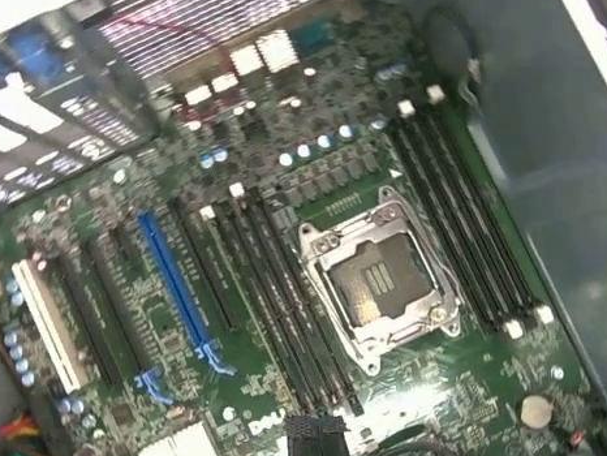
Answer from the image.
[request] the spot at pixel [81, 394] further than 10 centimetres from cam
[reply] Yes.
[request] Estimate the camera's range to the spot at pixel [349, 86]. Answer in cm.
[reply] Approx. 33.2 centimetres.
[request] Depth check: which is nearer the camera, the spot at pixel [17, 142] or the spot at pixel [493, 326]?
[reply] The spot at pixel [17, 142].
